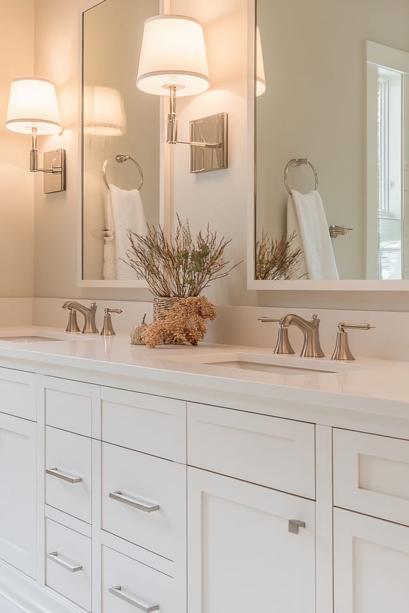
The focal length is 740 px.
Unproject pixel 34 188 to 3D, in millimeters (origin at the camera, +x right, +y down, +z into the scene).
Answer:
(-738, -515, 3216)

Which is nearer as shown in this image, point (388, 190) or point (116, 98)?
point (388, 190)

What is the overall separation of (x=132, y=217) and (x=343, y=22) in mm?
1064

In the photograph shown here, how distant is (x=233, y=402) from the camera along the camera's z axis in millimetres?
1402

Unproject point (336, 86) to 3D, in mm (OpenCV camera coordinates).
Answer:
(337, -561, 1864)

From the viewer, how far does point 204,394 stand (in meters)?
1.47

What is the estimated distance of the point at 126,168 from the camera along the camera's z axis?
264 cm

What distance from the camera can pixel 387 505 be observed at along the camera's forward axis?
3.73ft

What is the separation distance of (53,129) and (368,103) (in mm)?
1555

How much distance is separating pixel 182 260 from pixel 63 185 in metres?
1.04

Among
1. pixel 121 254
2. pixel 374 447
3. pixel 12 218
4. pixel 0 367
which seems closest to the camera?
pixel 374 447

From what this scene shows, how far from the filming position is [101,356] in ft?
6.00

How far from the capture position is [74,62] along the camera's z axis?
294 cm

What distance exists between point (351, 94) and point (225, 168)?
53 centimetres

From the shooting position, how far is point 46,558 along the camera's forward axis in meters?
1.99

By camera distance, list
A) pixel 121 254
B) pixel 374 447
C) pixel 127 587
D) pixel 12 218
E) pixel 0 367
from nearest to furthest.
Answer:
pixel 374 447, pixel 127 587, pixel 0 367, pixel 121 254, pixel 12 218

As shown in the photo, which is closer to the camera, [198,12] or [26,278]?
[198,12]

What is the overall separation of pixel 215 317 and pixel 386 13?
949mm

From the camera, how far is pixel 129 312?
8.61 feet

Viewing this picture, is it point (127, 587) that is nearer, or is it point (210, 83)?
point (127, 587)

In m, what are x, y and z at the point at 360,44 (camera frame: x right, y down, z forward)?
(0.38, -0.65, 1.80)

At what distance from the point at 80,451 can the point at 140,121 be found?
1.23m

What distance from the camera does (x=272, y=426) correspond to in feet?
4.34
